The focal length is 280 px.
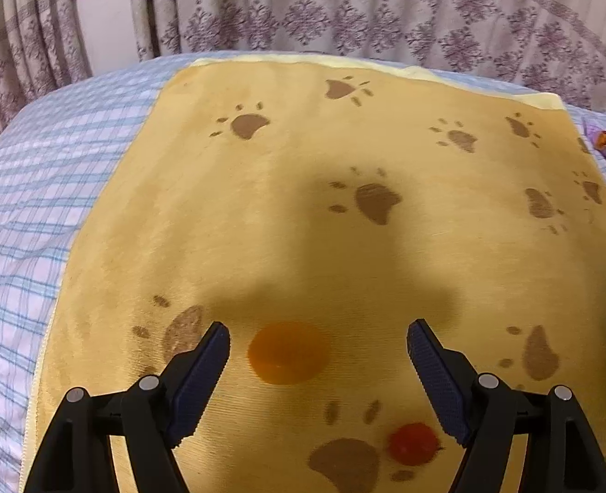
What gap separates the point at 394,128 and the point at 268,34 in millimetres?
491

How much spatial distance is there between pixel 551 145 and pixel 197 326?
48.8 cm

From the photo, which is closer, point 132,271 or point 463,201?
point 132,271

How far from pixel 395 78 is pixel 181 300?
37.0 cm

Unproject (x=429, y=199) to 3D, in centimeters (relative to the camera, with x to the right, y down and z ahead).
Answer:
(10.9, -4.1, 22.6)

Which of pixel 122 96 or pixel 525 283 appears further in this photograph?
pixel 122 96

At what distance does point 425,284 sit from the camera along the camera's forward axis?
0.603ft

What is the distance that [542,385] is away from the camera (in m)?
0.134

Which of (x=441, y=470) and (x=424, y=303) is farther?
(x=424, y=303)

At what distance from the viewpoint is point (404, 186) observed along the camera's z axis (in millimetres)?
233

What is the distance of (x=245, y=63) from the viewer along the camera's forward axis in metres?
0.331

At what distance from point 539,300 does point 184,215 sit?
0.295 m

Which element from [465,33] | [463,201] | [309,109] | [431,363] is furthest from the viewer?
[465,33]

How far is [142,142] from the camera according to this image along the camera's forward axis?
265mm

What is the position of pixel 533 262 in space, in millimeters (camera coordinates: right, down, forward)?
(201, 14, 189)

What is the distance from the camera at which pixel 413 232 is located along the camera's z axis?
20.7 centimetres

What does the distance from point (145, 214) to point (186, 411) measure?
18.1cm

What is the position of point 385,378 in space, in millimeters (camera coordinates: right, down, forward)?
(49, 79, 152)

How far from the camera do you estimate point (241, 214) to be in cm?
20.9

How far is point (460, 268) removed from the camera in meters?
0.190

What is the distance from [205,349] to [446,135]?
0.318 metres

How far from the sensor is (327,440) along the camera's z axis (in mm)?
133

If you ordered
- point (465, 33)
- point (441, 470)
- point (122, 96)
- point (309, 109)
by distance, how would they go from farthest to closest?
point (465, 33)
point (122, 96)
point (309, 109)
point (441, 470)
